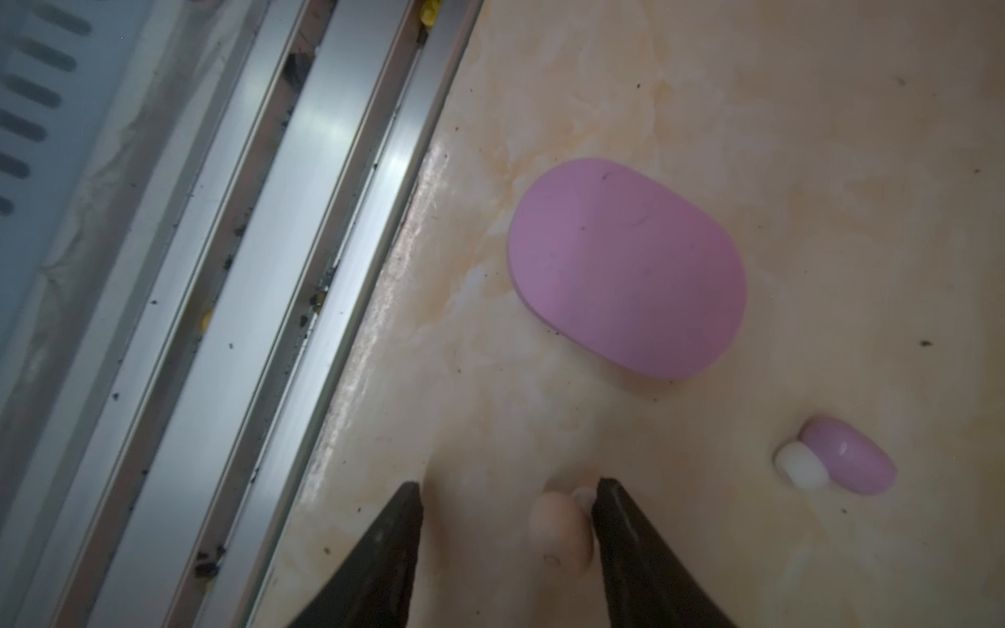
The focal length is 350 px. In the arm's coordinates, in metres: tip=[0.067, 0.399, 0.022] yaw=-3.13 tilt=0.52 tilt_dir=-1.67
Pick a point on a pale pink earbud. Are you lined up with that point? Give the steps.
Pale pink earbud: pixel (561, 529)
Where the gripper would land: (505, 487)
Gap right in the picture ≈ 0.015 m
Gap up in the picture ≈ -0.006 m
Picture right, in the arm's axes = (cos(yaw), sin(yaw)) = (cos(-3.13), sin(-3.13)) = (-1.000, -0.012)
Picture up, in the arm's axes = (-sin(yaw), cos(yaw)) = (0.012, -1.000)
Move = gap right × picture right + gap up × picture up = 0.015 × (-1.000, -0.012) + (-0.006) × (0.012, -1.000) = (-0.015, 0.006) m
New position = tip + move = (0.067, 0.399) + (-0.015, 0.006) = (0.052, 0.405) m
Distance to move = √((-0.015)² + 0.006²) = 0.016 m
Lined up (within 0.02 m)? 0.016 < 0.02, so yes
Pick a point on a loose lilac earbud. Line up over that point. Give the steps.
Loose lilac earbud: pixel (840, 456)
Where the gripper would land: (505, 487)
Gap right in the picture ≈ 0.091 m
Gap up in the picture ≈ 0.012 m
Picture right, in the arm's axes = (cos(yaw), sin(yaw)) = (cos(-3.13), sin(-3.13)) = (-1.000, -0.012)
Picture up, in the arm's axes = (-sin(yaw), cos(yaw)) = (0.012, -1.000)
Move = gap right × picture right + gap up × picture up = 0.091 × (-1.000, -0.012) + 0.012 × (0.012, -1.000) = (-0.091, -0.013) m
New position = tip + move = (0.067, 0.399) + (-0.091, -0.013) = (-0.024, 0.386) m
Distance to move = √((-0.091)² + (-0.013)²) = 0.092 m
Lined up to begin with (within 0.02 m)? 0.092 ≥ 0.02, so no
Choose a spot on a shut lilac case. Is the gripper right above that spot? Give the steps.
Shut lilac case: pixel (625, 266)
Where the gripper would land: (505, 487)
Gap right in the picture ≈ 0.027 m
Gap up in the picture ≈ 0.058 m
Picture right, in the arm's axes = (cos(yaw), sin(yaw)) = (cos(-3.13), sin(-3.13)) = (-1.000, -0.012)
Picture up, in the arm's axes = (-sin(yaw), cos(yaw)) = (0.012, -1.000)
Move = gap right × picture right + gap up × picture up = 0.027 × (-1.000, -0.012) + 0.058 × (0.012, -1.000) = (-0.026, -0.058) m
New position = tip + move = (0.067, 0.399) + (-0.026, -0.058) = (0.041, 0.341) m
Distance to move = √((-0.026)² + (-0.058)²) = 0.064 m
Lined up (within 0.02 m)? 0.064 ≥ 0.02, so no
